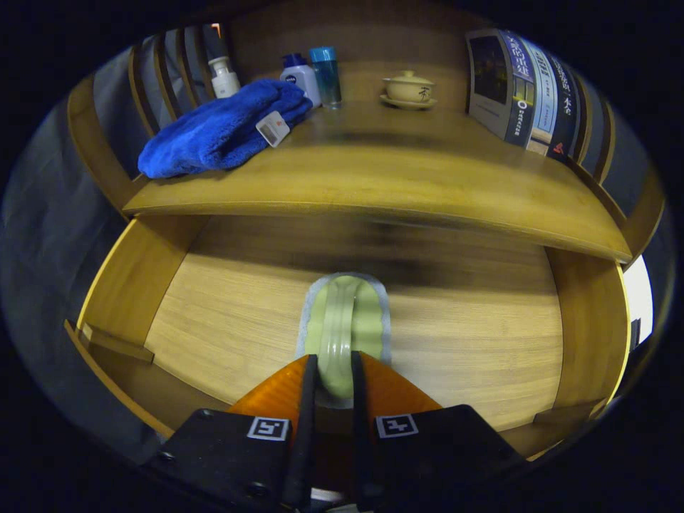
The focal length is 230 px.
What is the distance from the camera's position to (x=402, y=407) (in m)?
0.069

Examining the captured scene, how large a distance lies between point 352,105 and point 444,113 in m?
0.147

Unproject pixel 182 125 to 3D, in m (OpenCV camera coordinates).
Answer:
(-0.179, -0.175, 0.176)

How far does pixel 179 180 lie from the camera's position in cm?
18.9

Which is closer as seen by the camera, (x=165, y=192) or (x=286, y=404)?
(x=286, y=404)

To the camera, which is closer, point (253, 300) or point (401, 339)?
point (401, 339)

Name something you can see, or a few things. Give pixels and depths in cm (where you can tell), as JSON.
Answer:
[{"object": "blue cap", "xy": [293, 60]}, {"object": "open drawer", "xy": [228, 313], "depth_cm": 22.0}, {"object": "saucer", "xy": [409, 105], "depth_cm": 26.4}, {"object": "countertop", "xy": [412, 178], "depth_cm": 14.7}]

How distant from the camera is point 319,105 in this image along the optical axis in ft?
0.989

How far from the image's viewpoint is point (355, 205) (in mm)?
134

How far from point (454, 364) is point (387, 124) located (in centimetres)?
29.2

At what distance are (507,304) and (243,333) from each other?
0.886ft

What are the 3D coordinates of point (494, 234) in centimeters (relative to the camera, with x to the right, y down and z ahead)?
(9.3, -1.6, 12.0)

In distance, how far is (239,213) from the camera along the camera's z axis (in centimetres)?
15.4

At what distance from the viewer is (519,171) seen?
0.156 metres

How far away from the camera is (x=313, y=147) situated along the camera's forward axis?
0.191m

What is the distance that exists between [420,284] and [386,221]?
0.109m

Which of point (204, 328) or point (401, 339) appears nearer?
point (401, 339)

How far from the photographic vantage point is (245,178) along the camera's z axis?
168 mm
